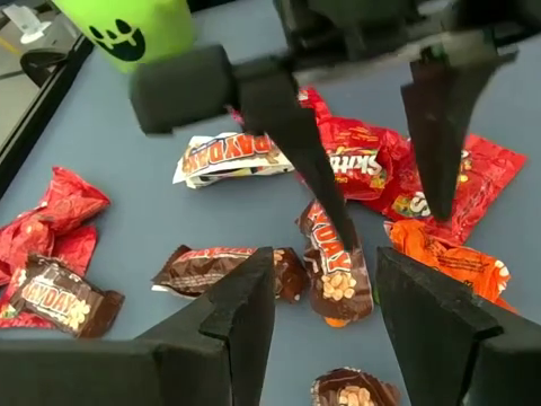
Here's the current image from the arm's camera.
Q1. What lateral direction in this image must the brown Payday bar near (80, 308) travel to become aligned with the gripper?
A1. right

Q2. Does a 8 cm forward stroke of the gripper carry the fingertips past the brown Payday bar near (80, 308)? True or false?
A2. false

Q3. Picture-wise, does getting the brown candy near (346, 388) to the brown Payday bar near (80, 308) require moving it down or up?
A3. up

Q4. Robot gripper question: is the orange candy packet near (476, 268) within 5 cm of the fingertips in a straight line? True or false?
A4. false

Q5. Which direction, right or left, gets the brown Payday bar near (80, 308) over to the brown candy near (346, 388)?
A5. right

